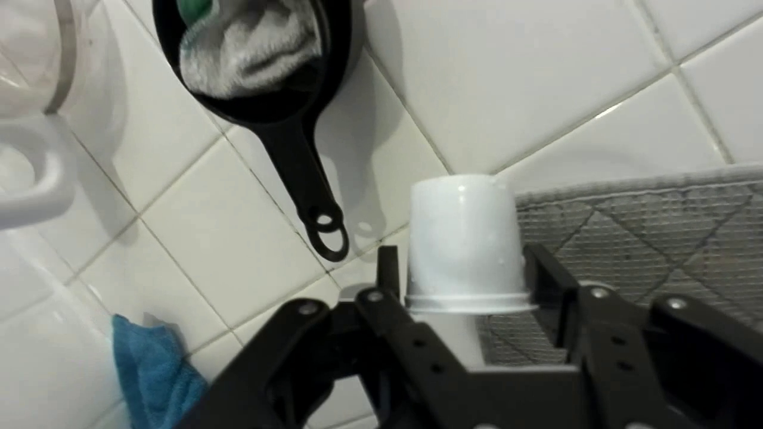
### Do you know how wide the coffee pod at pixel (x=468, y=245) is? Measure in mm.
Probably around 41 millimeters.

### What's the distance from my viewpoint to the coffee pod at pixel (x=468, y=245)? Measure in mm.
Estimated at 154 millimeters.

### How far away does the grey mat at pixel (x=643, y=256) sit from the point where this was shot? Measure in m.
Looks like 0.219 meters.

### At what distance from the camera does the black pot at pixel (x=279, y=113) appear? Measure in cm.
The camera is 19.6 centimeters from the black pot at pixel (x=279, y=113).

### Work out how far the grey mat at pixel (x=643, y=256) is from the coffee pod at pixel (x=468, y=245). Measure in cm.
roughly 12.0 centimeters

